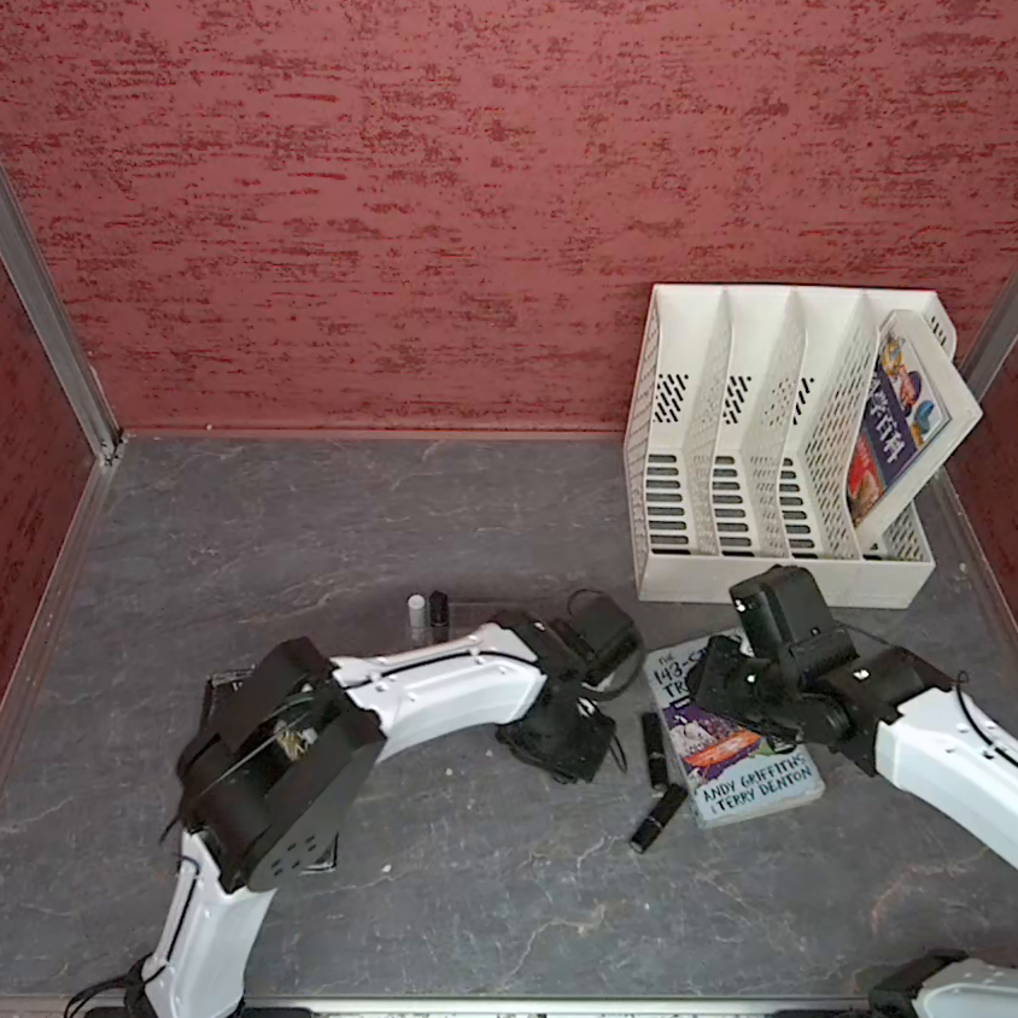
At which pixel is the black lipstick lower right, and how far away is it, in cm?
(643, 836), 87.2 cm
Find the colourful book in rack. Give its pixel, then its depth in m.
(908, 409), 0.970 m
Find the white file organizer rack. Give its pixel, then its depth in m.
(737, 432), 1.190 m
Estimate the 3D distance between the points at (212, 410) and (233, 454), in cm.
7.3
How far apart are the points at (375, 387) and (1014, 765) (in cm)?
89.7
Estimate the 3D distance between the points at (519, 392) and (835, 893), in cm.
71.5
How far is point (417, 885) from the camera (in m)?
0.851
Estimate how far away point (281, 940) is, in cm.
81.9
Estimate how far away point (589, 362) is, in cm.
117.3
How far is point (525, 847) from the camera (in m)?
0.877
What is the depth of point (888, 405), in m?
1.019
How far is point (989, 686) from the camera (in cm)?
100.7
